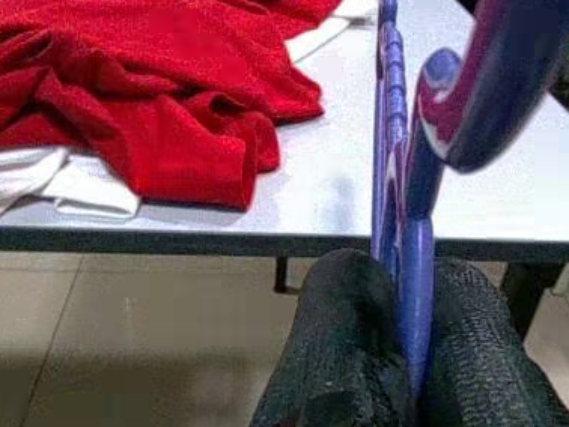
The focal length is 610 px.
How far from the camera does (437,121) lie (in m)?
0.059

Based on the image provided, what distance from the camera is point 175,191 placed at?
0.327 metres

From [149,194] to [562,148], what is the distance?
0.307 m

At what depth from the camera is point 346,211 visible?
1.144 feet

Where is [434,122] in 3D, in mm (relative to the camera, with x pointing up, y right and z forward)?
(9, 15, 60)

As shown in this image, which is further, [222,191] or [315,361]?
[222,191]

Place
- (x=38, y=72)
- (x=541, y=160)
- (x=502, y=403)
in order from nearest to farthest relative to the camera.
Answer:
(x=502, y=403)
(x=38, y=72)
(x=541, y=160)

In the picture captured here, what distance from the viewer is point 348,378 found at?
0.200 feet

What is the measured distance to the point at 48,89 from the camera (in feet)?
1.019

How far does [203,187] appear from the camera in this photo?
326 millimetres

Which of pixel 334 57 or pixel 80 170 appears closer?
pixel 80 170

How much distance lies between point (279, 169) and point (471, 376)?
12.57 inches

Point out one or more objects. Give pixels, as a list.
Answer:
- purple hanger (390, 166)

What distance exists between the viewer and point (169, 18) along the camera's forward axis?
398 millimetres

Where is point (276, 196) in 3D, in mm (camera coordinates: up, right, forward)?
(9, -5, 354)

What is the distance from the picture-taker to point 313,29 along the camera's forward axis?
58.9cm

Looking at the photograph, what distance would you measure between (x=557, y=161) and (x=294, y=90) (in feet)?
0.645

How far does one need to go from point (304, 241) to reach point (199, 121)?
103mm
